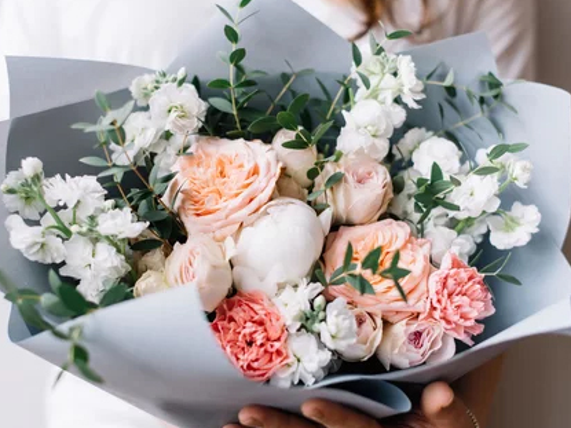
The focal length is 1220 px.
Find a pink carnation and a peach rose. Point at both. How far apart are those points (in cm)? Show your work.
Pink carnation: at (458, 299), depth ≈ 77.3 cm
Peach rose: at (223, 185), depth ≈ 80.2 cm
Difference in the image plane ≈ 16.6 cm
Depth difference = 80.2 - 77.3 = 2.9 cm
Distance = sqrt(difference in the image plane^2 + depth difference^2) = sqrt(16.6^2 + 2.9^2) = 16.9 cm
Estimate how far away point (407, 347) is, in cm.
77.8
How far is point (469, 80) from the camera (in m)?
0.886
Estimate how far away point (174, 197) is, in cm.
81.4
